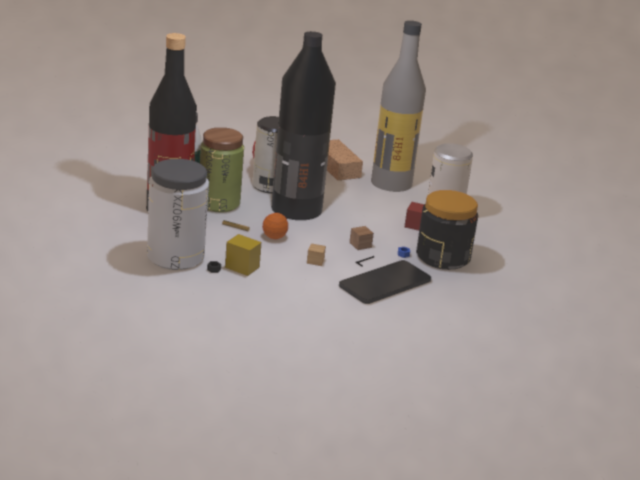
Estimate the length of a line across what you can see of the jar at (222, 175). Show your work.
Physical size ≈ 14.0 cm
Opposite edges: (222, 127), (222, 211)
Apparent size = 211 − 127 = 84 px
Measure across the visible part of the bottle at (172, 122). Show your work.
Physical size ≈ 7.3 cm
Opposite edges: (149, 121), (195, 123)
Apparent size = √((195 − 149)² + (123 − 121)²) = 46 px
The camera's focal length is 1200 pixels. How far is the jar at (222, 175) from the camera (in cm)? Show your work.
Distance = focal length × physical size / apparent size = 1200 × 14.0 / 84 = 200.0 cm
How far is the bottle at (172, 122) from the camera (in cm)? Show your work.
Distance = focal length × physical size / apparent size = 1200 × 7.3 / 46 = 190.4 cm
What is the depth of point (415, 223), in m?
2.026
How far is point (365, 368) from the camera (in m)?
1.646
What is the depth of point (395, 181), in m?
2.148
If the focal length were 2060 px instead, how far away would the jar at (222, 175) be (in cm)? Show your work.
Distance = focal length × physical size / apparent size = 2060 × 14.0 / 84 = 343.3 cm
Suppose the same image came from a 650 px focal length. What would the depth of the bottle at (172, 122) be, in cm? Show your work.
Distance = focal length × physical size / apparent size = 650 × 7.3 / 46 = 103.2 cm
